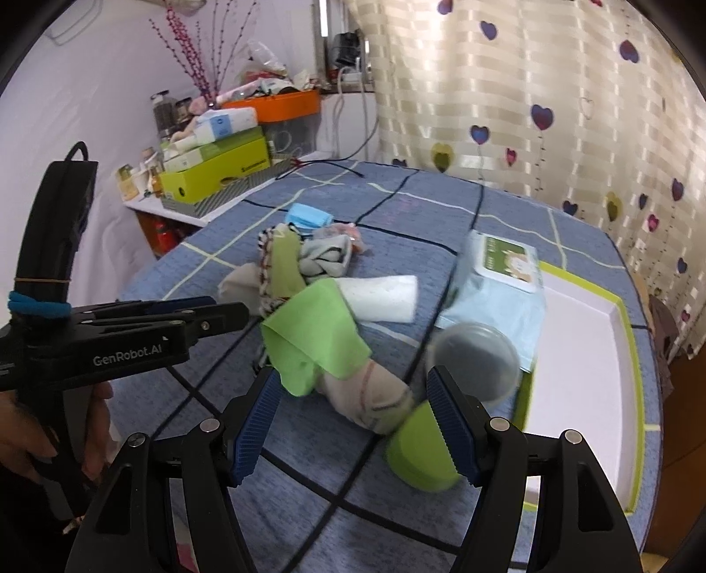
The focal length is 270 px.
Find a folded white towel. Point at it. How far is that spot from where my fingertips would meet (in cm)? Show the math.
Where the fingertips would meet: pixel (354, 374), depth: about 12.9 cm
Folded white towel: pixel (383, 298), depth: about 25.6 cm
Ahead = object depth - fingertip depth = 25.6 - 12.9 = 12.7 cm
Right of the fingertips: about 2.9 cm
Down from the fingertips: about -3.8 cm
Total distance = sqrt(ahead^2 + right^2 + down^2) = sqrt(12.7^2 + 2.9^2 + (-3.8)^2) = 13.6 cm
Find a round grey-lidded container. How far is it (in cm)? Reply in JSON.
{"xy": [476, 352], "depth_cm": 18.1}
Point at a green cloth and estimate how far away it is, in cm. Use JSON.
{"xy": [313, 335], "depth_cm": 20.4}
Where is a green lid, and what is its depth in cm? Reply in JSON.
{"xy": [419, 458], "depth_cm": 13.0}
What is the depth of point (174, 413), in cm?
20.0
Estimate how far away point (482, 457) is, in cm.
6.4
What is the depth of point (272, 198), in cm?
50.0
